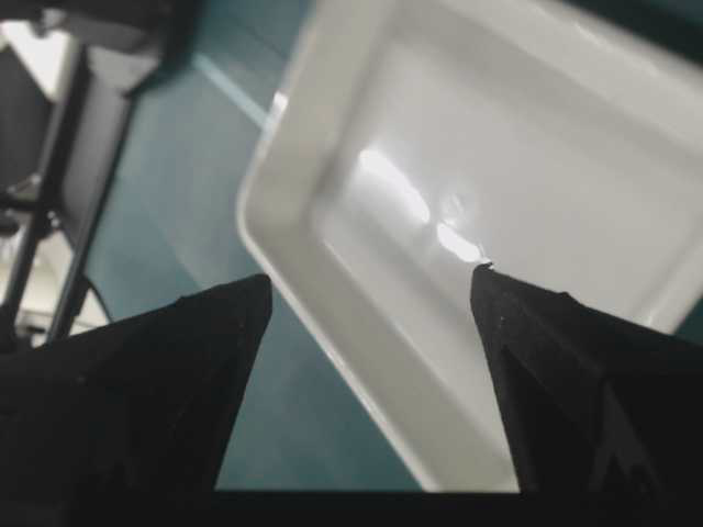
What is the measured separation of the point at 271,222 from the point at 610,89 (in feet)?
0.798

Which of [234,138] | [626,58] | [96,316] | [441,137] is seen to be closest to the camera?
[626,58]

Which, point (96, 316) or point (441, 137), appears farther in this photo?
point (96, 316)

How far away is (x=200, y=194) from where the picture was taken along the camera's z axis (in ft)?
1.929

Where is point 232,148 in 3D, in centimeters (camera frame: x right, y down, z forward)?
(-8.9, -9.7, 55.4)

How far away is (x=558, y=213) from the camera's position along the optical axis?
13.31 inches

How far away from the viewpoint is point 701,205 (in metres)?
0.290

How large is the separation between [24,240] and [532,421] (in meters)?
0.859

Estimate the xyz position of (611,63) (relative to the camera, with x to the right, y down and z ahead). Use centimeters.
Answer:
(11.5, -9.2, 31.0)

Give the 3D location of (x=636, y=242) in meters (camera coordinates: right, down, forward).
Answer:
(0.126, -0.014, 0.310)

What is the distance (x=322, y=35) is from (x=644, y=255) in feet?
0.759

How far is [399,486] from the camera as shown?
1.341 ft

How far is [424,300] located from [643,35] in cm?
17.1

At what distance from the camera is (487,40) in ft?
1.227

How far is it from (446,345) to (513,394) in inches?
9.72

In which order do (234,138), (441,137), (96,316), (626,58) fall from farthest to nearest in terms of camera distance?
(96,316) → (234,138) → (441,137) → (626,58)

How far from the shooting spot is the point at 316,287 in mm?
461

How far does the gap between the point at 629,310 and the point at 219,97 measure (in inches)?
14.94

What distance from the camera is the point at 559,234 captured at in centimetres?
33.7

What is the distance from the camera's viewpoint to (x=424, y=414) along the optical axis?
38.7 cm

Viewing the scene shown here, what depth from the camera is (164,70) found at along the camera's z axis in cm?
64.5

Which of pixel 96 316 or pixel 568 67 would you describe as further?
pixel 96 316
